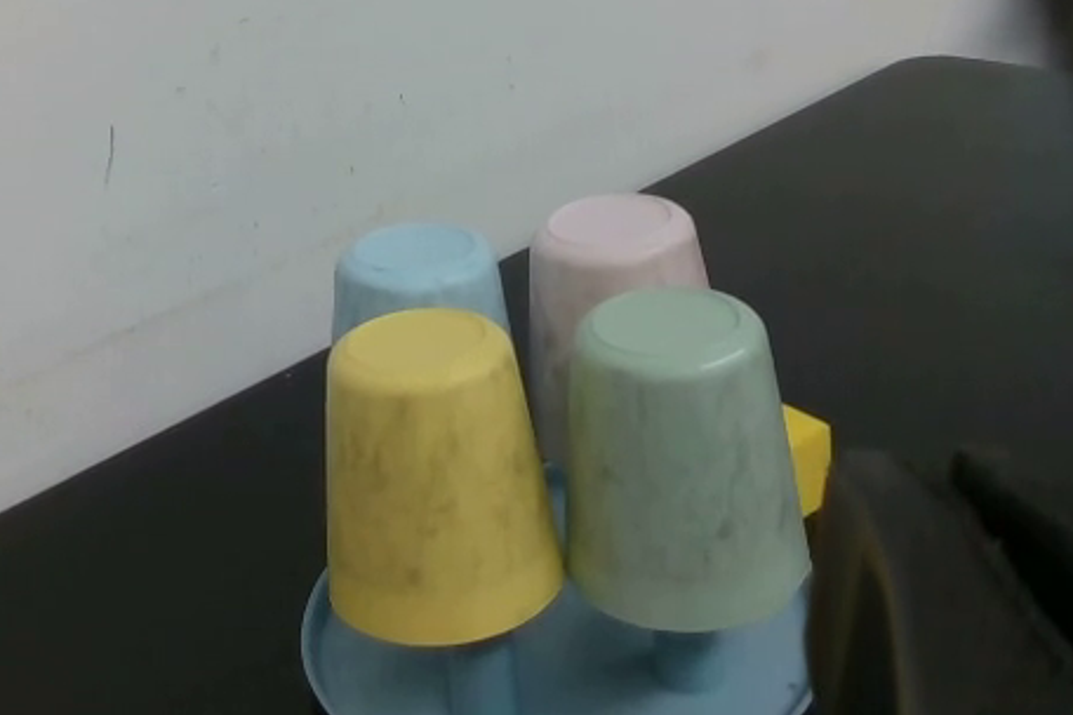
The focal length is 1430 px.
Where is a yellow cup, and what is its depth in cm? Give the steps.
Location: (445, 558)
Edge pixels: (392, 313), (458, 643)
Size in pixels = √((458 − 392)² + (643 − 313)²) = 337 px
Real size ≈ 9.5 cm
Depth = focal length × real size ÷ size in pixels = 1430 × 9.5 ÷ 337 = 40.3 cm
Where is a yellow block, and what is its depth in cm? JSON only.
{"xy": [810, 433], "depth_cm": 57.5}
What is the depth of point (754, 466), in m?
0.397
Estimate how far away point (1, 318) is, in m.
0.626
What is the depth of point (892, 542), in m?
0.096
